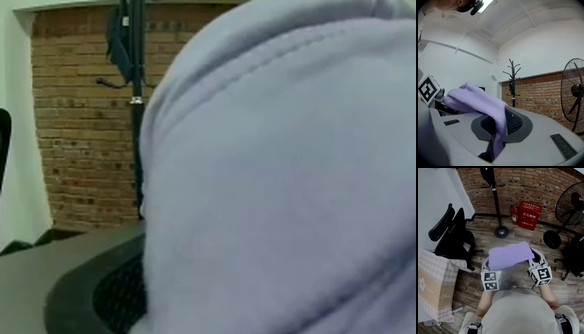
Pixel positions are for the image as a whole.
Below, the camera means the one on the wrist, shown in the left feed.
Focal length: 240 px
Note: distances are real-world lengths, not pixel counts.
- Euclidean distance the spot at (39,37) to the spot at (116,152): 0.783 m.
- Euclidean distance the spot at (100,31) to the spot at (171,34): 0.382 m.
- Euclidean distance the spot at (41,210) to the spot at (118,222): 0.488 m.
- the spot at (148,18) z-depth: 1.046 m.
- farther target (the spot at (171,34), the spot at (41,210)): The spot at (41,210).
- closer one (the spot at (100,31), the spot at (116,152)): The spot at (100,31).
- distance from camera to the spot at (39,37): 1.055 m.
